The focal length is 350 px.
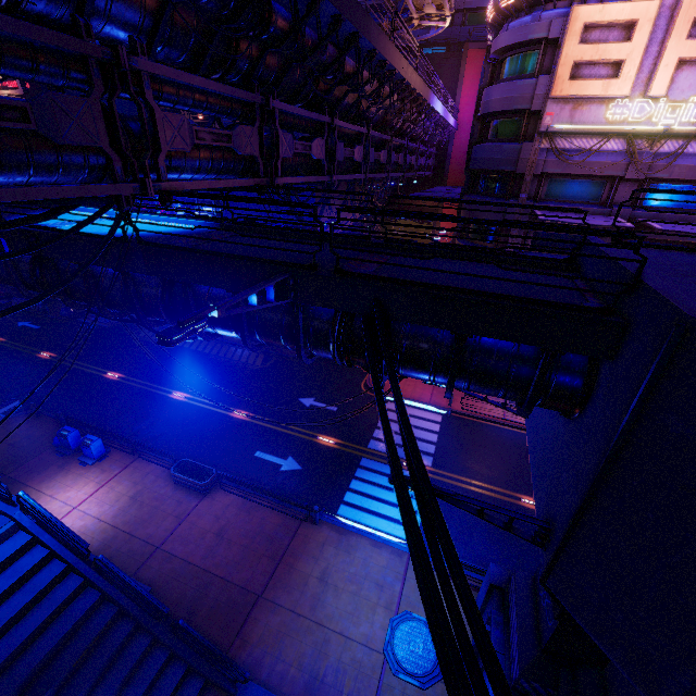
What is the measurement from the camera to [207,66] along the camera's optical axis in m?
9.05

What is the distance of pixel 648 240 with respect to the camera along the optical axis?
787 inches

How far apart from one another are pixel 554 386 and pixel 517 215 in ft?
59.3

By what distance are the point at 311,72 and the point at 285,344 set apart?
10329 millimetres

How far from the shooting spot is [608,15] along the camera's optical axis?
15.4m

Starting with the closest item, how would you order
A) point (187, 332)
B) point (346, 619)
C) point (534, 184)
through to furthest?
point (187, 332) < point (346, 619) < point (534, 184)

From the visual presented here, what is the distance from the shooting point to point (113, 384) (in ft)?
82.9

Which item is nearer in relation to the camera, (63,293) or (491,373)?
(491,373)

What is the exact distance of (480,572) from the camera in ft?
48.0

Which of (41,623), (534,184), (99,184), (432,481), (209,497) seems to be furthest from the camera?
(534,184)

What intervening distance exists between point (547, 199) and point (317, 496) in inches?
846

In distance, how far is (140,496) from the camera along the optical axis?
666 inches

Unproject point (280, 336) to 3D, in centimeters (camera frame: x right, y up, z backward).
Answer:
(-163, 27, -833)

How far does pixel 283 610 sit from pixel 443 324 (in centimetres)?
1277

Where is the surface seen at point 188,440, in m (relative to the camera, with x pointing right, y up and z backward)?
(-9.44, -5.51, -20.61)

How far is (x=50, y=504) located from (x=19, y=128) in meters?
17.5

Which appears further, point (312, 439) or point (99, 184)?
point (312, 439)

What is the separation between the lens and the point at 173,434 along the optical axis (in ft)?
69.0

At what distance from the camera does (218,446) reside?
20.3 metres

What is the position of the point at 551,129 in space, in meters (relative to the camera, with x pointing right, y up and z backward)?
(10.68, 11.42, -18.22)

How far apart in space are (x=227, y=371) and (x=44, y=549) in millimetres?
17073

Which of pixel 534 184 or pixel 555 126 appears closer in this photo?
pixel 555 126

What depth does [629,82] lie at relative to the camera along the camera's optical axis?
16016 mm
